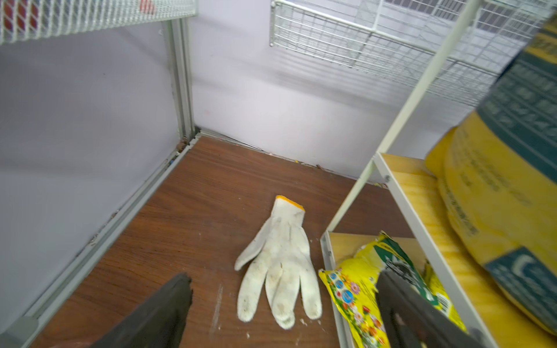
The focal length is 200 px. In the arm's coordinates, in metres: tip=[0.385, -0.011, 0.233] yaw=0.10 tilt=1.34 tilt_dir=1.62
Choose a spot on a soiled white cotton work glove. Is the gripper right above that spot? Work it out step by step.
Soiled white cotton work glove: pixel (280, 264)
Where the gripper would land: below the picture
Gap right in the picture ≈ 0.043 m
Gap up in the picture ≈ 0.104 m
Picture right, in the arm's axes = (cos(yaw), sin(yaw)) = (cos(0.10), sin(0.10)) = (0.995, 0.100)
Picture up, in the arm's axes = (-sin(yaw), cos(yaw)) = (-0.100, 0.995)
Move = gap right · picture right + gap up · picture up = 0.043 · (0.995, 0.100) + 0.104 · (-0.100, 0.995) = (0.032, 0.108) m
New position = tip + move = (0.385, -0.011) + (0.032, 0.108) = (0.417, 0.097) m
Distance to move = √(0.032² + 0.108²) = 0.113 m
Lined up (within 0.02 m)? 0.113 ≥ 0.02, so no
